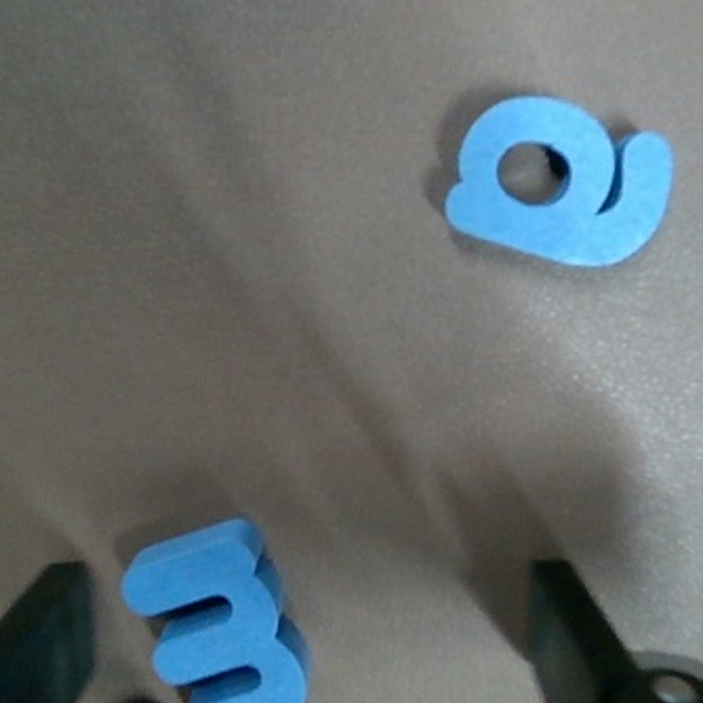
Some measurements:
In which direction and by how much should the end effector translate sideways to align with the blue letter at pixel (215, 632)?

1.5 cm to the left.

